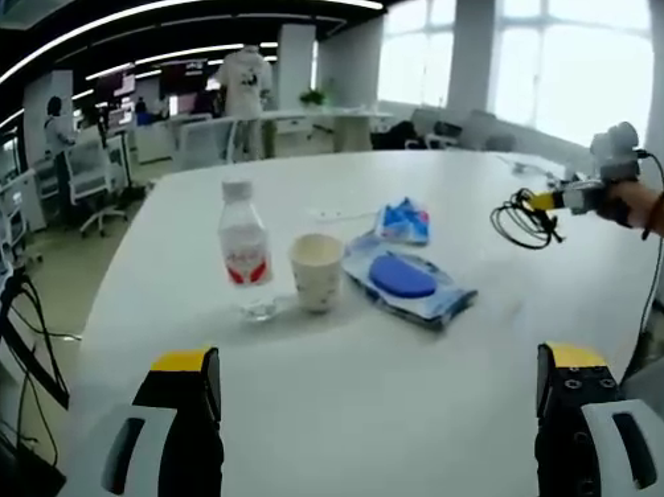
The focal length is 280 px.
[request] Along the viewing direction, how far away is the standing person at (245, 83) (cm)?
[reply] Estimated at 213.8cm.
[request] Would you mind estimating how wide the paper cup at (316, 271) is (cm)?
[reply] That'd be about 5.5cm.
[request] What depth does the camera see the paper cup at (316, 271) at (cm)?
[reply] It's 31.0cm away.
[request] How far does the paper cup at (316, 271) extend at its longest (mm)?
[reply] It's about 102mm long.
